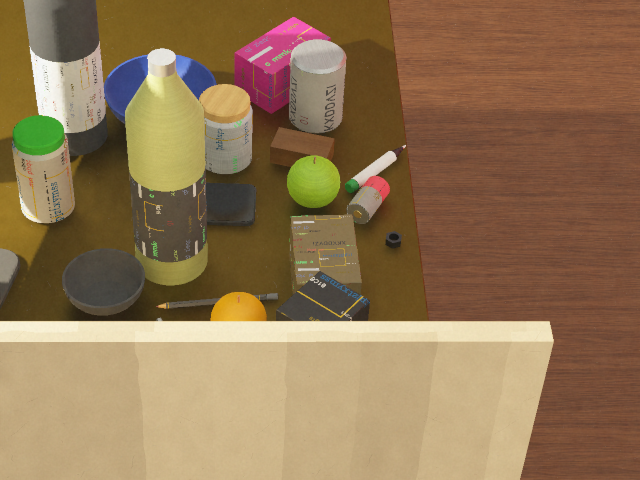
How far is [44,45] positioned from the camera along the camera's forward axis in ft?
5.545

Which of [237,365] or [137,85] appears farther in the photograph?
[137,85]

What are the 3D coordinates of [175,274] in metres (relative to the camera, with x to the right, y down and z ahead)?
(-0.174, 0.042, 1.641)

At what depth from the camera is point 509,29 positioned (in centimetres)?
342.9

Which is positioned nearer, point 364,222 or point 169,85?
point 169,85

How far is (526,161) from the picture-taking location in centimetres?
307.1

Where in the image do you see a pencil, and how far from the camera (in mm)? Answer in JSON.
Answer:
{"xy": [211, 301], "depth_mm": 1627}

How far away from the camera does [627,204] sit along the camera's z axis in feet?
9.785

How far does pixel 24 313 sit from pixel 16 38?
0.547 m

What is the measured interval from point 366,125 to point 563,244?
111.2 centimetres

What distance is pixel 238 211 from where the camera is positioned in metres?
1.738

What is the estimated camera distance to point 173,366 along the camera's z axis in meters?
1.022

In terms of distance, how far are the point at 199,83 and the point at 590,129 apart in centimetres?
149.9

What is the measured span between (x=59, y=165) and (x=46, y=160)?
0.022 m

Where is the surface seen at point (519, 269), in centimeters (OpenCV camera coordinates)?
(41.4, 6.1, 282.7)

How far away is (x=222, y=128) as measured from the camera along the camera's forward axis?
1.737 metres

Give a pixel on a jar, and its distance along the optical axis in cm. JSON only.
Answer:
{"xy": [227, 128], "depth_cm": 173.7}

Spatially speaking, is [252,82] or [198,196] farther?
[252,82]

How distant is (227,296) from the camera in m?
1.568
